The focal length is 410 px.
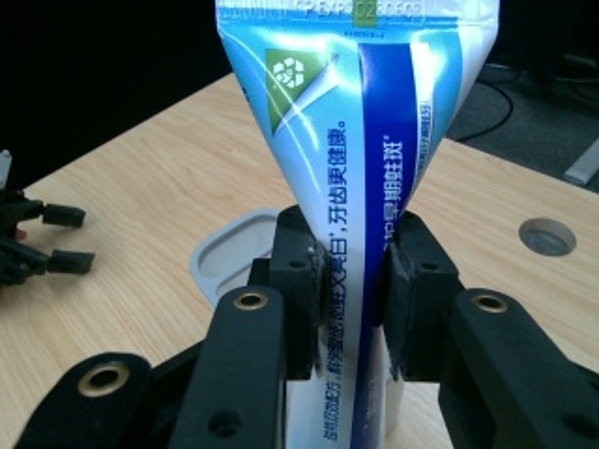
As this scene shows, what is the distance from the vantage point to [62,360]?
0.363 metres

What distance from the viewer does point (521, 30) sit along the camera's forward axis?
1.485 metres

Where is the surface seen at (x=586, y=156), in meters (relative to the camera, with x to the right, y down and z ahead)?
(0.950, -0.226, 1.306)

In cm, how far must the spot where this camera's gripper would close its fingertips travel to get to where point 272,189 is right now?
37.4

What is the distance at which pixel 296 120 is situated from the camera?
0.261 feet

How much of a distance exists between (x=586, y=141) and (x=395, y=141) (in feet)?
5.478

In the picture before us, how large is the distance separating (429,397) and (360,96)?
28.0 centimetres

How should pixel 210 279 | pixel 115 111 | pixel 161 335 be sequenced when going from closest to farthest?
1. pixel 210 279
2. pixel 161 335
3. pixel 115 111

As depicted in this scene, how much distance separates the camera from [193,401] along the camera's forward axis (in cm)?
5.2

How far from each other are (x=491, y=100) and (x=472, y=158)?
137.2 cm

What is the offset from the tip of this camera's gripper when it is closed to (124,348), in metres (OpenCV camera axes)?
(-0.166, 0.101, 0.249)

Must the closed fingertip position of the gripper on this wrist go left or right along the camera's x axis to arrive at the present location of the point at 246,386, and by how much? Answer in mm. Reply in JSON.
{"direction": "left", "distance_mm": 19}

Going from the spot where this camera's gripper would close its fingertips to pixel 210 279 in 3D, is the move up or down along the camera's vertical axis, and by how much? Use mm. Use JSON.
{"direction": "down", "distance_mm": 26}

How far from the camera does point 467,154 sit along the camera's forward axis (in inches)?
18.67

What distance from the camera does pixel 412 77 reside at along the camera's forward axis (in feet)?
0.249

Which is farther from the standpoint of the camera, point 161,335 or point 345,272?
point 161,335

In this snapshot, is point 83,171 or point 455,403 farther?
point 83,171

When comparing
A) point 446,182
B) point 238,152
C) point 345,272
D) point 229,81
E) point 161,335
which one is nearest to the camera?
point 345,272

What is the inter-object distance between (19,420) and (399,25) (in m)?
0.403

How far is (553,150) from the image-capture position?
138.1 centimetres

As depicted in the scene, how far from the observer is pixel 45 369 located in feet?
1.176

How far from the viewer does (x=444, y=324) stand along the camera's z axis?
0.252 ft

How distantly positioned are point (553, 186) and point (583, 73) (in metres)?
1.656

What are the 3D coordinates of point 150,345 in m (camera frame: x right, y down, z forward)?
(-0.131, 0.106, 0.359)

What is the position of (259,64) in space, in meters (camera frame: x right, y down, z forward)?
(-0.008, -0.031, 0.078)

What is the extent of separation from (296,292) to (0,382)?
0.399 meters

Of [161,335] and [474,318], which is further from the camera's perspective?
[161,335]
